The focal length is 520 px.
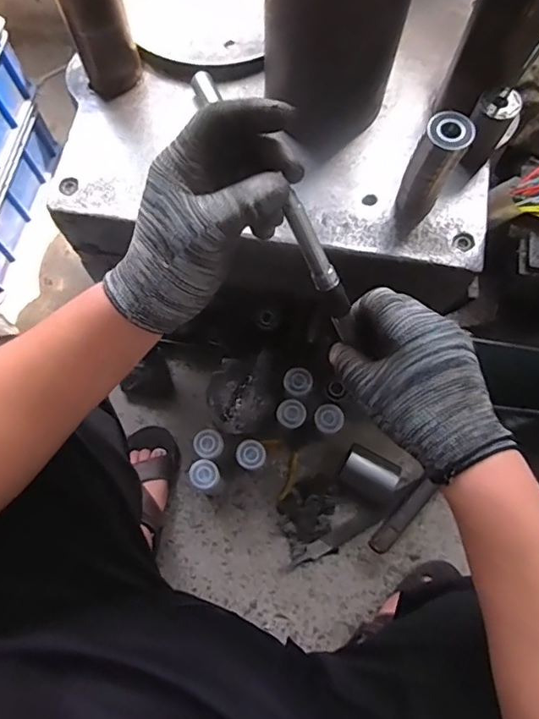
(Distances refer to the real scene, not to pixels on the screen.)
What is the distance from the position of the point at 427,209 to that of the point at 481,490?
0.31 metres

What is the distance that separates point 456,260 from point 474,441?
0.784ft

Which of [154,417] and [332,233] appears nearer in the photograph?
[332,233]

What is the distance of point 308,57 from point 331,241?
0.17 m

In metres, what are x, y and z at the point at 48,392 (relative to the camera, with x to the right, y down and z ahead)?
(-0.152, 0.023, 0.348)

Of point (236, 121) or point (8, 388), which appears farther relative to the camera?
point (8, 388)

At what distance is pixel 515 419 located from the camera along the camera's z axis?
3.079 ft

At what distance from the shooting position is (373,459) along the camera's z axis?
863 millimetres

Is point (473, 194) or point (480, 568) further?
point (473, 194)

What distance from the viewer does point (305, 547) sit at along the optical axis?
2.790 ft

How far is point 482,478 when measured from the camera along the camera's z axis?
337mm

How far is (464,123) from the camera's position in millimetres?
439

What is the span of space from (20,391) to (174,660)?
0.711 ft

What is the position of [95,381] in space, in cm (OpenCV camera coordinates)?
(-12.4, 1.6, 36.1)

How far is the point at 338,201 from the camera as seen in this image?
0.54 meters

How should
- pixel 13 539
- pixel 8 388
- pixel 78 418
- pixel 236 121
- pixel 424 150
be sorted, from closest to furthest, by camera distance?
pixel 236 121
pixel 8 388
pixel 78 418
pixel 13 539
pixel 424 150

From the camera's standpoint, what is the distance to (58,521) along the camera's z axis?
0.44 metres

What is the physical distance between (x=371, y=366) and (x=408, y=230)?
0.22 m

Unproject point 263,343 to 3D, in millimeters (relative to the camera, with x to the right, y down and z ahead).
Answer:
(-11, -26, 842)

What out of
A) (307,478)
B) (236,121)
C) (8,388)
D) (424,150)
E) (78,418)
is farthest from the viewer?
(307,478)

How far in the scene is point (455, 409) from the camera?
350 mm

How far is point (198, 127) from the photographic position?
1.013ft

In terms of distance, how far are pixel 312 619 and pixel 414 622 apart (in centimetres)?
41.9
